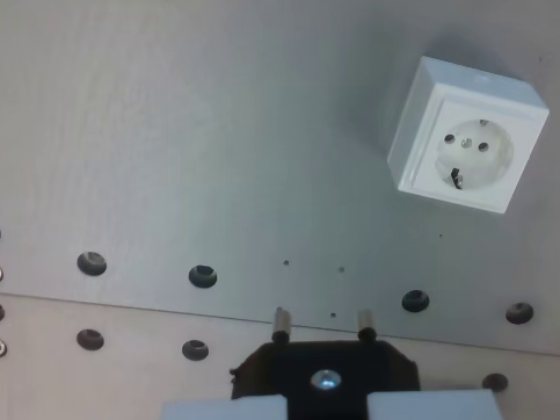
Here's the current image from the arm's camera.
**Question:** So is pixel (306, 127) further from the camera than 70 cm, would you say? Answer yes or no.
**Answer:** No

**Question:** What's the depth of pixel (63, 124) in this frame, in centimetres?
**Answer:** Around 41.1 cm

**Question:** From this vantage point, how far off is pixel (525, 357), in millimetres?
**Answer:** Around 480 mm

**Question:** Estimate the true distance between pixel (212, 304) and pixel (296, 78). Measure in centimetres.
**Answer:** Around 16.2 cm

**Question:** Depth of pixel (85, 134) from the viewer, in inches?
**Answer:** Around 16.3 in

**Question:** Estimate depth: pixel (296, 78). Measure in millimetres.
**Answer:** Around 394 mm

